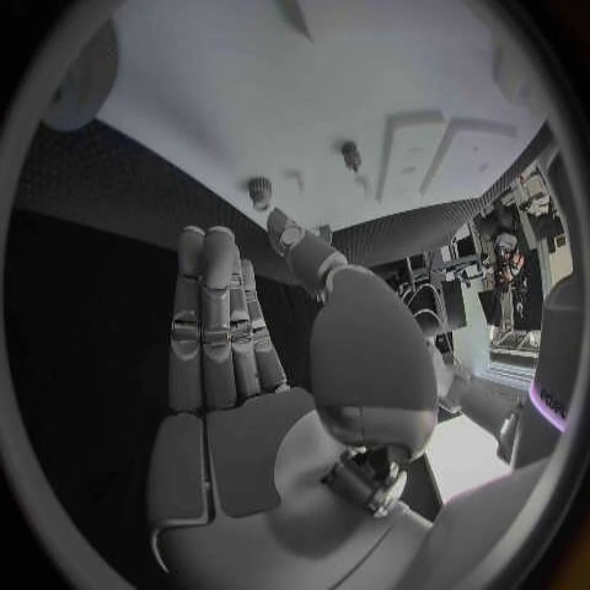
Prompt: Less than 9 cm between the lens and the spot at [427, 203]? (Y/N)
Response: N

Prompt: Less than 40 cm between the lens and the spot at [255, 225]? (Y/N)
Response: Y

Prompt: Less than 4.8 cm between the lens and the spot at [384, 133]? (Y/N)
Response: N

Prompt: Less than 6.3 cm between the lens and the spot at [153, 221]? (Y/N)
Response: N

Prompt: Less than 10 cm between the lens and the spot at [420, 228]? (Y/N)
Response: N

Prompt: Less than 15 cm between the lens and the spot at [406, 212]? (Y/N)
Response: N

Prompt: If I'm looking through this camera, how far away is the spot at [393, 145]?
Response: ~10 cm

